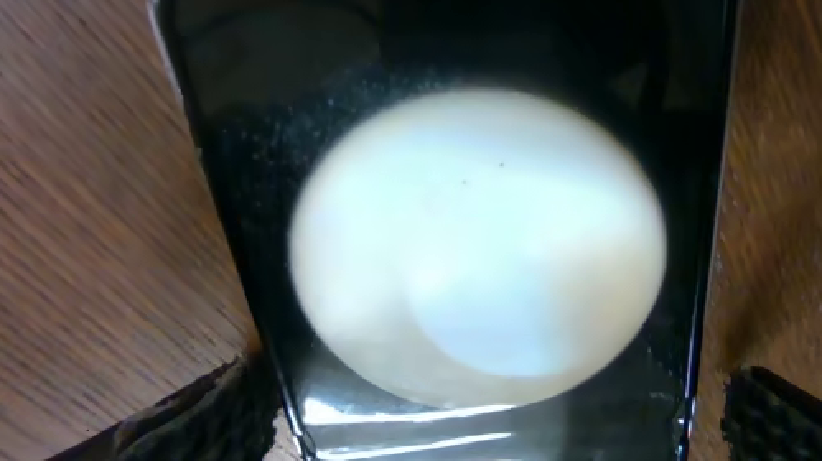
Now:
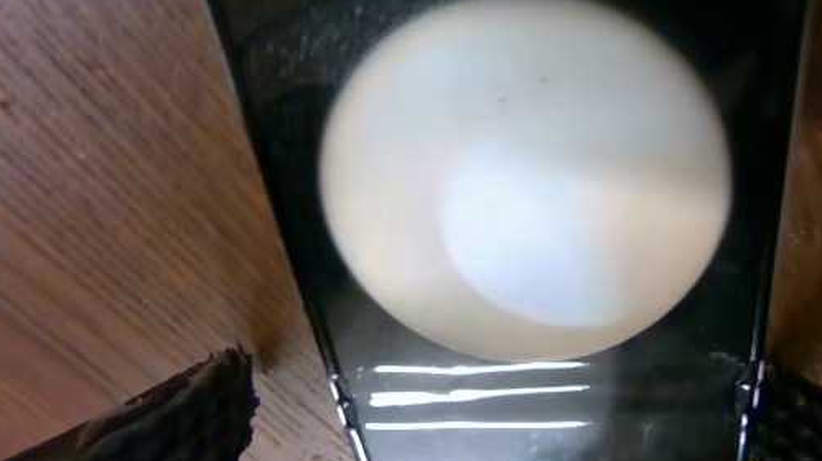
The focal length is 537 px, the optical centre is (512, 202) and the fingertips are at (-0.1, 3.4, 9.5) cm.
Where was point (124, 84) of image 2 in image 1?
[38, 179]
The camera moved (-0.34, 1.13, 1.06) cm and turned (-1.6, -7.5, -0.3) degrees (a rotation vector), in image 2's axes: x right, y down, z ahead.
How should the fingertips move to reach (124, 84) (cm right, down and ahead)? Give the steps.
Match in image 1: (38, 179)
Lens distortion: small
Without the rotation = (38, 179) rotated by (1.6, 7.5, 0.3) degrees = (150, 165)
Shift in y = 165 − 84 = 81 px
Pixels from centre = 165 − 202 = -37 px
Depth = (focal length × move down − pixels from centre × move ahead) / shift = (537 × 1.13 − (-37) × 1.06) / 81 = (606.81 − (-39.22)) / 81 = 646.03 / 81 = 8.0 cm
Right of the camera = (x − centre x) × depth / focal length = (124 − 512) × 8.0 / 537 = -5.8 cm
Down from the camera = (y − centre y) × depth / focal length = (84 − 202) × 8.0 / 537 = -1.8 cm
Offset = (right, down, depth) − fingertips = (-5.8, -1.8, 8.0) − (-0.1, 3.4, 9.5) = (-5.7, -5.2, -1.5) cm
Is that point where the fingertips would close? no
